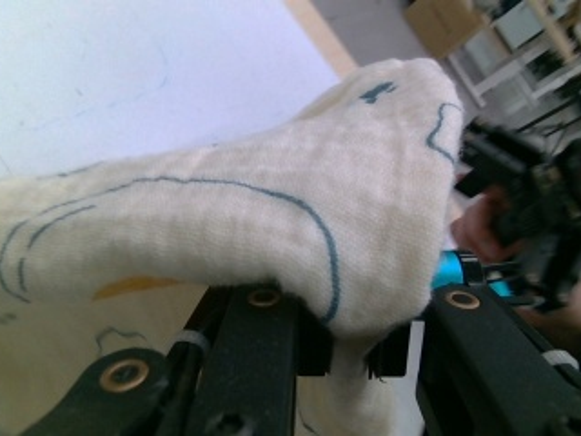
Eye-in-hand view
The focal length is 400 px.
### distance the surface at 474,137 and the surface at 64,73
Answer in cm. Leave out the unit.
26.4

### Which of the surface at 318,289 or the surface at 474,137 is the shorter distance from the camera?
surface at 318,289

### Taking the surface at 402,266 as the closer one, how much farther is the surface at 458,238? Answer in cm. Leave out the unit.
26.1

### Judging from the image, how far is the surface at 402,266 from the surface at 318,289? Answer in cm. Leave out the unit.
1.6

